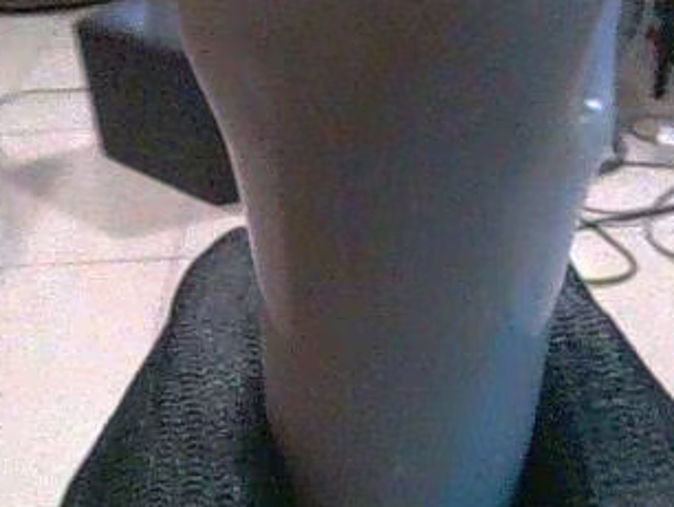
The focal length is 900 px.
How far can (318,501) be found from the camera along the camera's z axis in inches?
2.43

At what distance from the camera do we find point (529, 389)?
63 millimetres

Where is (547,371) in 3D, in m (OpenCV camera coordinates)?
(0.016, 0.009, 0.072)

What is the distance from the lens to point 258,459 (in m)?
0.062

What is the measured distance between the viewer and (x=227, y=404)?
65mm

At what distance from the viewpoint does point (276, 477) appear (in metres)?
0.062

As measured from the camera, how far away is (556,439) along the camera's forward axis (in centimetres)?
6.9

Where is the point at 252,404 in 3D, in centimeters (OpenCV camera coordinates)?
(-0.6, 1.1, 6.5)

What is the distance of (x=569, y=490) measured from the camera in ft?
0.220

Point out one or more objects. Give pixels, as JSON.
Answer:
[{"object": "broom handle", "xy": [406, 122]}]

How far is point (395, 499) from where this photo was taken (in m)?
0.061
